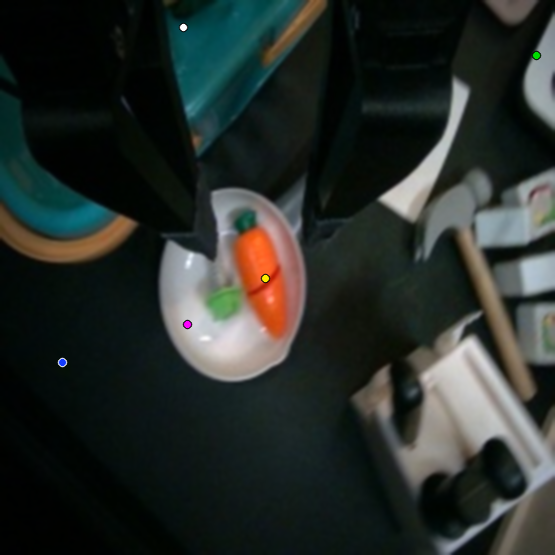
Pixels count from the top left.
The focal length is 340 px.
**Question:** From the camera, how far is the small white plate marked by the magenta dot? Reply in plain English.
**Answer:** As far as I can tell, the small white plate marked by the magenta dot is 11.2 inches from the camera.

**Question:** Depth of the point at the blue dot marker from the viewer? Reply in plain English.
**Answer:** The distance from the camera to the point at the blue dot marker is 11.5 inches.

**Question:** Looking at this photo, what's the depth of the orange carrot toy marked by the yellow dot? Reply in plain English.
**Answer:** In camera coordinates, the orange carrot toy marked by the yellow dot has a depth of 10.7 inches.

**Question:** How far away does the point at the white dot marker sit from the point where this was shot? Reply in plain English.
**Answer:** The estimated depth of the point at the white dot marker from the camera is 11.3 inches.

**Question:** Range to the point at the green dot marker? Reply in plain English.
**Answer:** The camera sees the point at the green dot marker at a depth of 11.5 inches.

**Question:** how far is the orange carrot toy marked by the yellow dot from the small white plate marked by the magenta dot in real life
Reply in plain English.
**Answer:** The distance from the small white plate marked by the magenta dot to the orange carrot toy marked by the yellow dot is 2.8 inches.

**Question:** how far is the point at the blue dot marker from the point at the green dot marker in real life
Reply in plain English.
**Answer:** The segment joining the point at the green dot marker and the point at the blue dot marker has a length of 18.0 inches.

